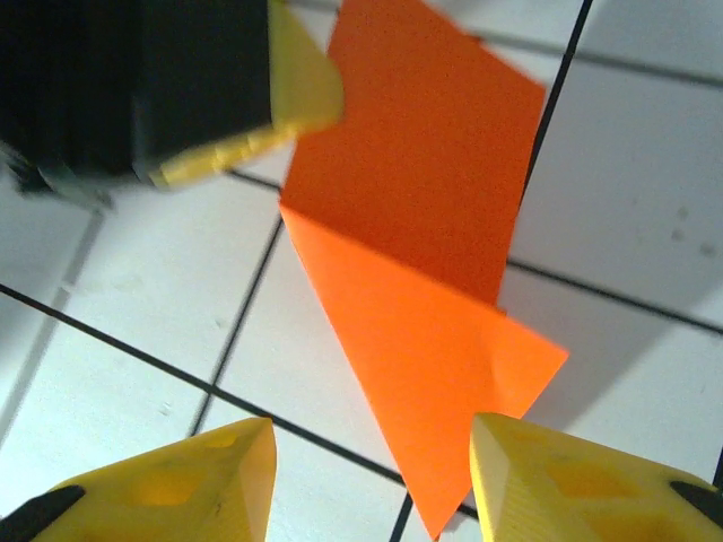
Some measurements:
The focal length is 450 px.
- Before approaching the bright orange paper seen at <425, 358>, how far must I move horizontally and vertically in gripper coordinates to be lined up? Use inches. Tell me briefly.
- Go 0.8 in right and 1.1 in down.
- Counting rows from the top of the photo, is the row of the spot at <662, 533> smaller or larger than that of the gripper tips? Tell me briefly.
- The row number is larger for the spot at <662, 533>.
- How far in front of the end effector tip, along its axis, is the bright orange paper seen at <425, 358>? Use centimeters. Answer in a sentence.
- To be level with the bright orange paper seen at <425, 358>, the gripper must still advance 6.5 cm.
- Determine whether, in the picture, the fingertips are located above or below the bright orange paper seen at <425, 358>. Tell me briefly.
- In the picture, the fingertips are below the bright orange paper seen at <425, 358>.
